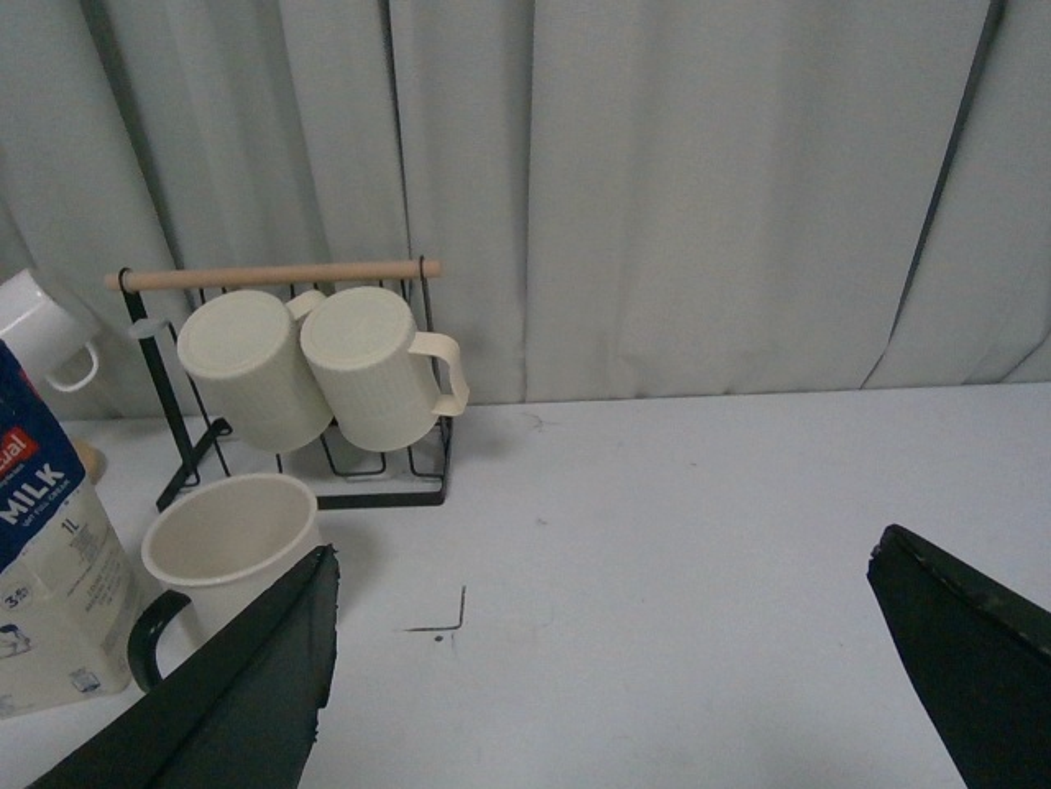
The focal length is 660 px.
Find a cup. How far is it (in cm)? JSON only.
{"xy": [230, 544], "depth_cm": 42.4}
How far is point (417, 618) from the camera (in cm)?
42.4
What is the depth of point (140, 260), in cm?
53.5
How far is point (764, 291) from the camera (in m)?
0.58
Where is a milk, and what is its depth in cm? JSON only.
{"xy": [51, 551], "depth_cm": 33.4}
